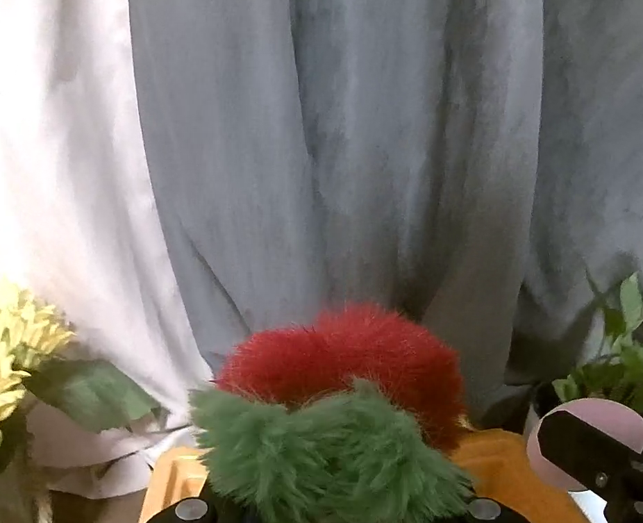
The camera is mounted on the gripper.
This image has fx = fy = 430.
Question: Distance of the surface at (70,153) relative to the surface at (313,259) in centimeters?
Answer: About 21.4 cm.

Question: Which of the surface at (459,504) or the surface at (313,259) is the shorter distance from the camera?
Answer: The surface at (459,504) sits closer.

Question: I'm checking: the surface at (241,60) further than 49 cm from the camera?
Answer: No.

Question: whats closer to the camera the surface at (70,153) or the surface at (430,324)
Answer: It looks like the surface at (70,153) is nearer.

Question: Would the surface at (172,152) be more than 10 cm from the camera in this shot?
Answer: Yes.

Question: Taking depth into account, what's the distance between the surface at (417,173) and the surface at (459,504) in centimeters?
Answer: About 33.2 cm apart.

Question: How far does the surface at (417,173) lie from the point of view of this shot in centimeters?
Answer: 37.0 cm from the camera.

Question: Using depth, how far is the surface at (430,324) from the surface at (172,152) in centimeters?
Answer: Looks like 26.6 cm.

